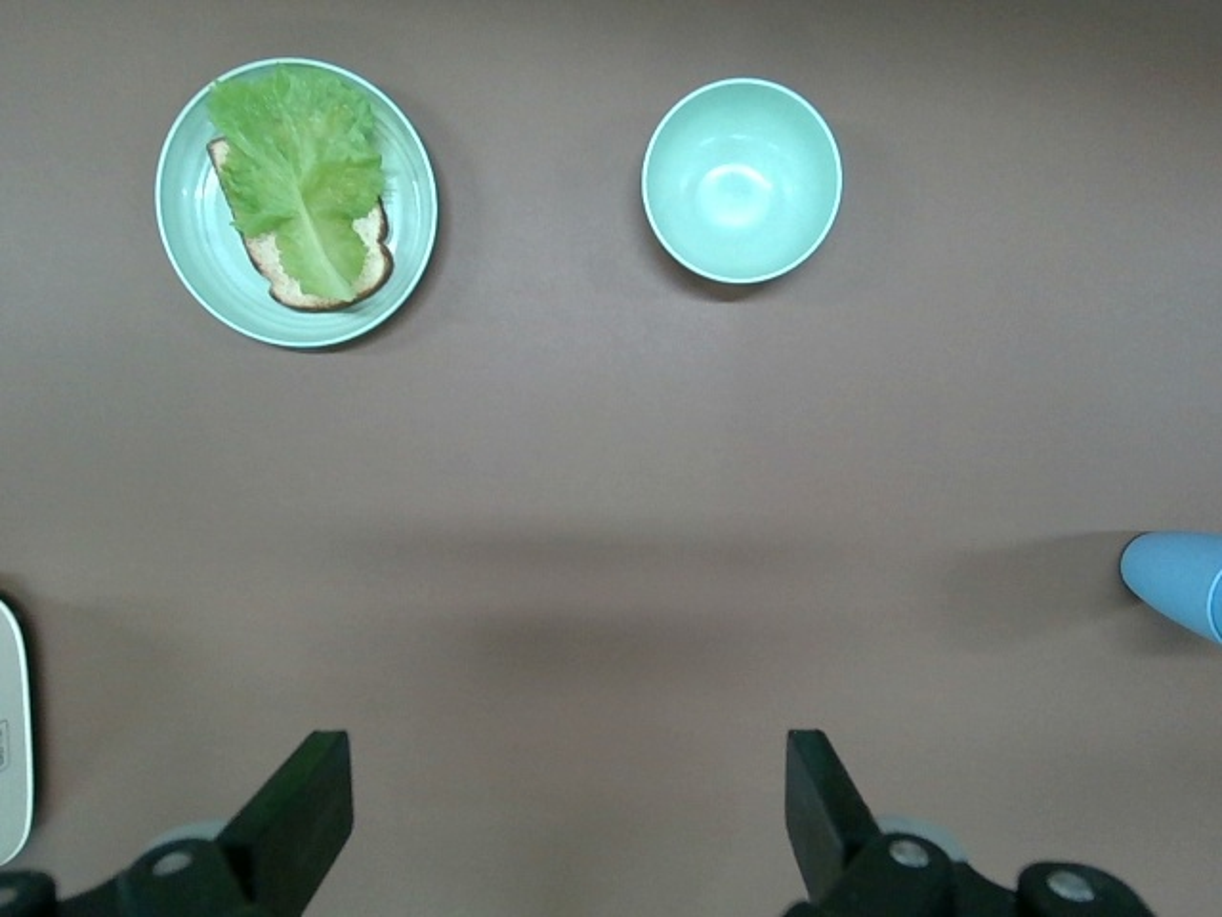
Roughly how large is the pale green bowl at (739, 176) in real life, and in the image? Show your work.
Actual span: about 13.3 cm
Opposite edges: (741, 79), (741, 281)
Apparent span = 281 - 79 = 202 px
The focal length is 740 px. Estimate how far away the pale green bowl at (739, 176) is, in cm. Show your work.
Depth = focal length * actual span / apparent span = 740 * 13.3 / 202 = 48.7 cm
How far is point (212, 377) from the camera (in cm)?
56.1
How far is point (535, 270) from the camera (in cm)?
55.4
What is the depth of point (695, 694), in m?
0.593
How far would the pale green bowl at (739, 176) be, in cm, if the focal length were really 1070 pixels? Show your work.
Depth = focal length * actual span / apparent span = 1070 * 13.3 / 202 = 70.5 cm
